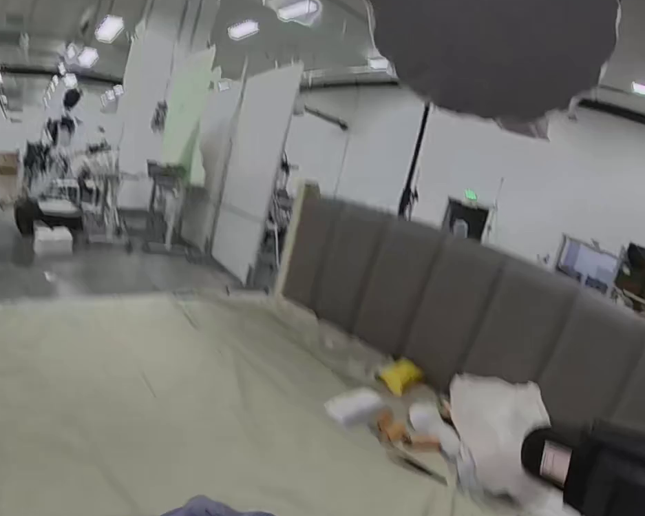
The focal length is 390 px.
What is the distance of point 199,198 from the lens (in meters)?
3.89

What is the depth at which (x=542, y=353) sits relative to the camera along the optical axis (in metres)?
0.70

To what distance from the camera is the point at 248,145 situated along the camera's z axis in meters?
3.19

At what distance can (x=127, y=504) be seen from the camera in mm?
315

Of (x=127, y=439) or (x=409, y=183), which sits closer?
(x=127, y=439)

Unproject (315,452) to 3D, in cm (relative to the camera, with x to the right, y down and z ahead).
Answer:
(-0.2, 27.9, 51.7)

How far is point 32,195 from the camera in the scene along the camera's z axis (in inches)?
123.62

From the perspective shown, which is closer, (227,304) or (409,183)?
(227,304)

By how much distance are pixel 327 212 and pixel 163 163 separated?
9.928 ft

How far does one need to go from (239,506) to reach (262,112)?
307.5cm

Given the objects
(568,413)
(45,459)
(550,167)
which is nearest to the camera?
(45,459)

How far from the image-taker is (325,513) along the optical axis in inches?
15.83

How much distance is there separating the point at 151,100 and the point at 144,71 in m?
0.47

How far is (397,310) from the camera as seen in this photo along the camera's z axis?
0.95 metres

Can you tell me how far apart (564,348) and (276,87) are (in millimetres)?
2816

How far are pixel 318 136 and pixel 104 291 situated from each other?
7.81m

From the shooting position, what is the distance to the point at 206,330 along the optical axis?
842mm

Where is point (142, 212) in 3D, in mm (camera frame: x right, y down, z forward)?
(-2390, -706, 4960)

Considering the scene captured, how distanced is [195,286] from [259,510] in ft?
8.46

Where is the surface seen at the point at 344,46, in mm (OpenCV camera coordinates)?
(646, -4507, 7739)

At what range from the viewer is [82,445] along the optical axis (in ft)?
1.23

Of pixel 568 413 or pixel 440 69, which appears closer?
pixel 568 413

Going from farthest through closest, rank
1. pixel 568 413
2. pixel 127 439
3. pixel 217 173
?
pixel 217 173, pixel 568 413, pixel 127 439
